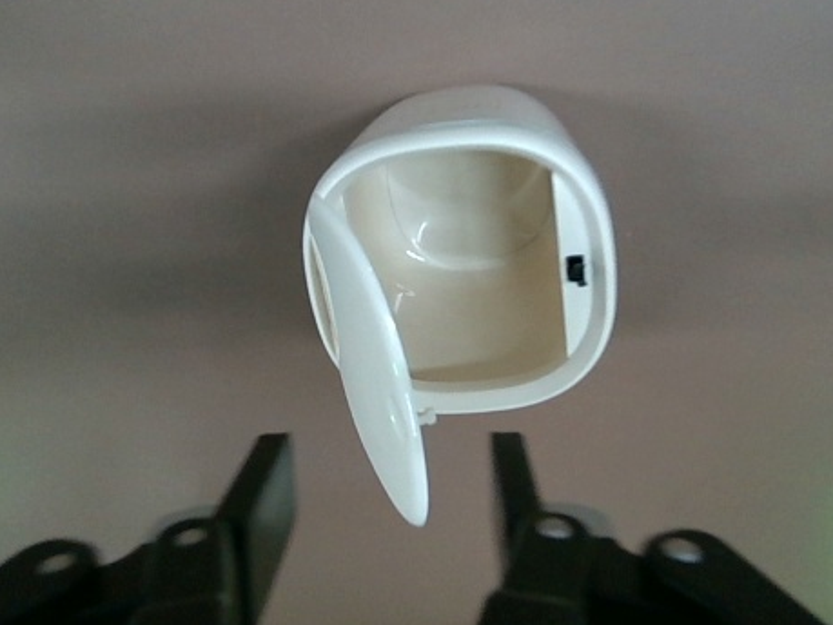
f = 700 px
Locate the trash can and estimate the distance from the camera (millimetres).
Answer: 587,300, 297 mm
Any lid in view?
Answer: yes
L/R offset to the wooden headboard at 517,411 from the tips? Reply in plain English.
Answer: I don't see any wooden headboard in this image.
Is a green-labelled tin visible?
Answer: no
